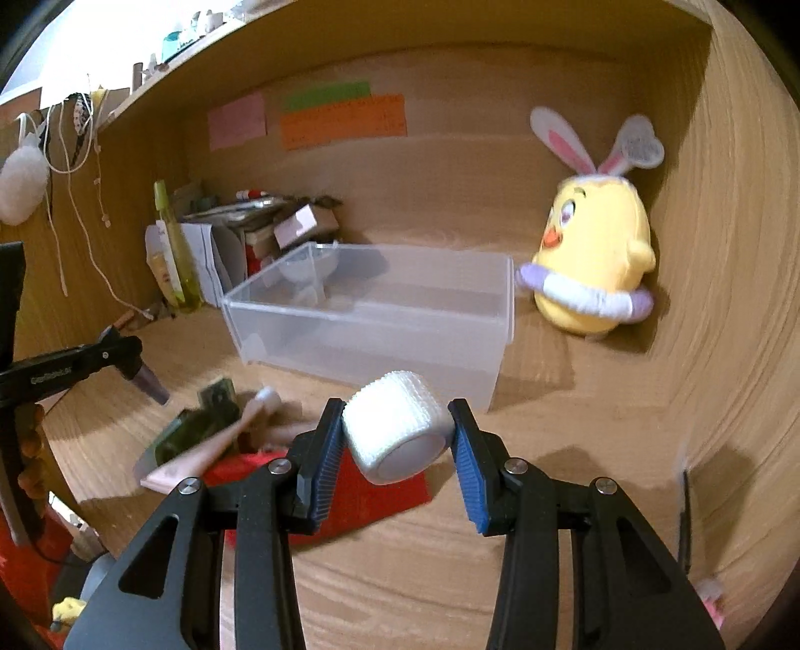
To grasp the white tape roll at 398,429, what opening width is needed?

Looks like 3.4 centimetres.

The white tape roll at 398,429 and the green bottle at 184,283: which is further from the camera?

The green bottle is the farther one.

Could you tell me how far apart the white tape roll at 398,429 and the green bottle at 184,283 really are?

About 46.8 centimetres.

